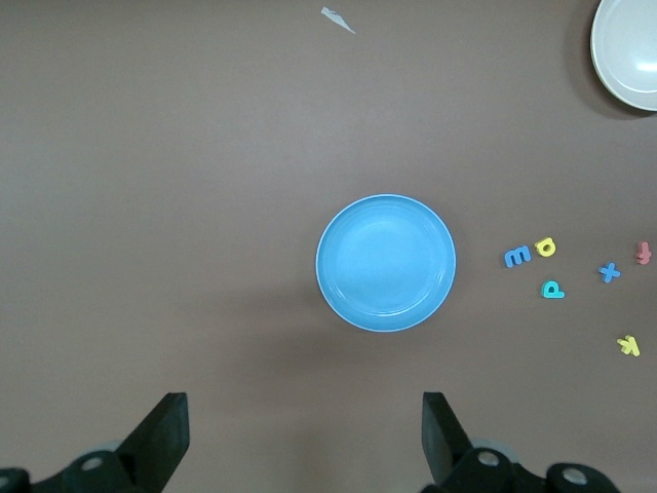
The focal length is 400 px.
Q: How much distance separates the camera from pixel x=43, y=186, in inches?
A: 22.3 in
Q: Quick one: depth of pixel x=109, y=107, in inches?
A: 21.8 in
Q: What's the distance from my viewpoint to pixel x=229, y=78, in inches?
A: 21.6 in
Q: Determine whether pixel x=245, y=230 is located at a distance greater than 40 in from the camera.
A: nope
Q: Depth reading at pixel x=263, y=344, in inches?
A: 23.6 in
Q: i need the depth for pixel x=253, y=257
[inches]
A: 22.9 in
Q: What's the range from the camera to pixel x=406, y=329, in inches?
A: 23.5 in
